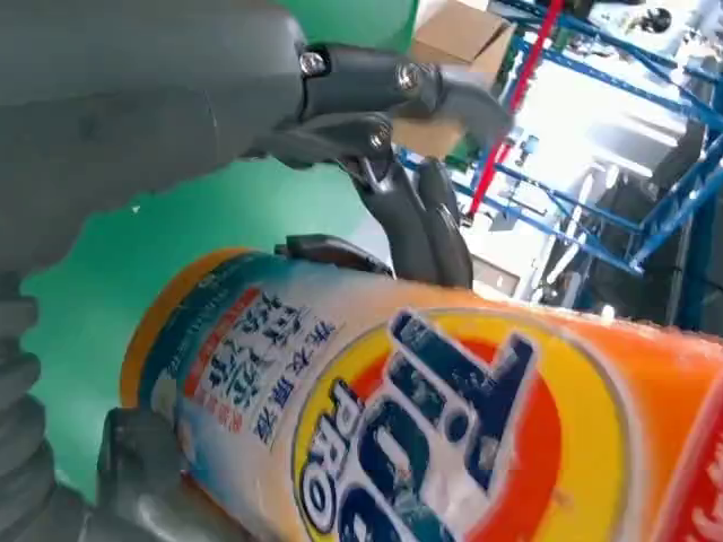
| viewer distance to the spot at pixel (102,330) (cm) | 40.6 |
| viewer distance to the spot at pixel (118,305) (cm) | 41.5 |
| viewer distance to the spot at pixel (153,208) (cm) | 41.3 |
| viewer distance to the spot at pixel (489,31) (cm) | 77.4 |
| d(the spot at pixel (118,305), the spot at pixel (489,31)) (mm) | 688 |
